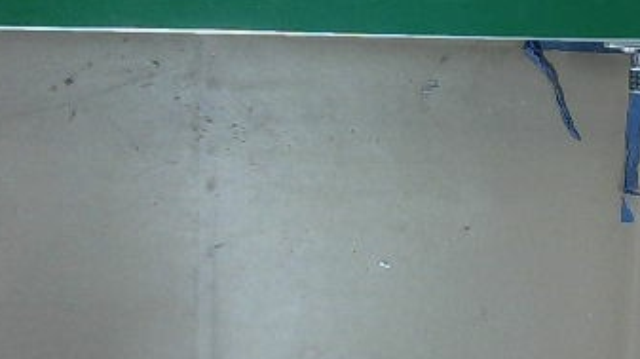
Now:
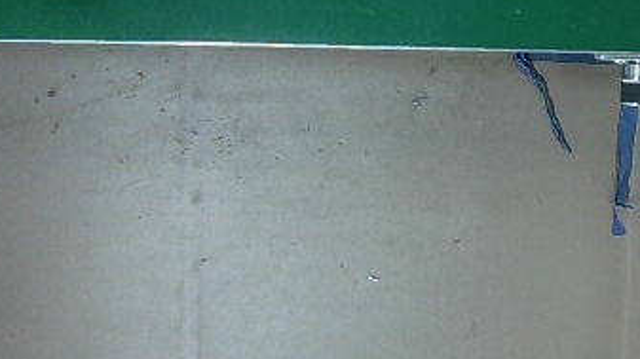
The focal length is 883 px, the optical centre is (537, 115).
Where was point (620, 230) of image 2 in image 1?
[628, 217]
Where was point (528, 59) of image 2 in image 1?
[538, 48]
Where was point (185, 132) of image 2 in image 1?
[199, 119]
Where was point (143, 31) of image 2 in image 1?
[159, 19]
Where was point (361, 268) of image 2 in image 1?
[373, 254]
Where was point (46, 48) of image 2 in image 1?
[63, 37]
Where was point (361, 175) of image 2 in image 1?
[373, 163]
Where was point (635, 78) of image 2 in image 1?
out of view
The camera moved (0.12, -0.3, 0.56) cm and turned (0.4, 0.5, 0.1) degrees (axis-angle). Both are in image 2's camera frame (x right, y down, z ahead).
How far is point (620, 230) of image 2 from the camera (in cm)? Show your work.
In image 1: (628, 217)
Lens distortion: small
With the camera's turn undone = (628, 217) rotated by (-0.4, -0.5, -0.1) degrees = (620, 223)
Disparity in y = 223 - 230 = -7 px, too small to triangulate
Depth by eye ~ 50.0 cm
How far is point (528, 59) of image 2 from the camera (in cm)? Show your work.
In image 1: (538, 48)
Lens distortion: small
With the camera's turn undone = (538, 48) rotated by (-0.4, -0.5, -0.1) degrees = (530, 54)
Disparity in y = 54 - 59 = -5 px, too small to triangulate
Depth by eye ~ 49.2 cm
